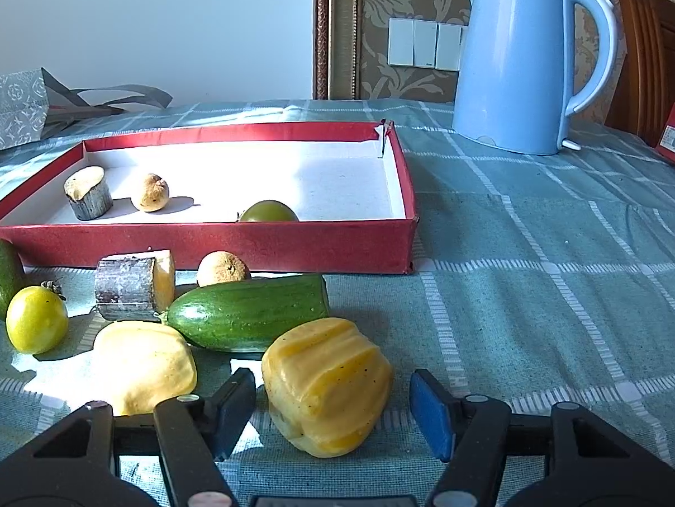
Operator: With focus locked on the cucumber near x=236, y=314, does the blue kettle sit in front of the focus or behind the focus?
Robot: Behind the focus.
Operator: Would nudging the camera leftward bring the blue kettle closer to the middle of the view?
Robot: No.
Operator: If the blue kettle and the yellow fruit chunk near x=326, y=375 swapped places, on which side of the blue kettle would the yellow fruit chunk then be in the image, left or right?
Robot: Right.
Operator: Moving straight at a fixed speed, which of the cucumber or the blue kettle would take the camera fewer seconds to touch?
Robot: The cucumber.
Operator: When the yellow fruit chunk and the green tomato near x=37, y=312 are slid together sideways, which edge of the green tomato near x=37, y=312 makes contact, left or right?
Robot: Right.
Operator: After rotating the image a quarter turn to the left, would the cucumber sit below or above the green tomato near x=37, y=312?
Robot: Above.
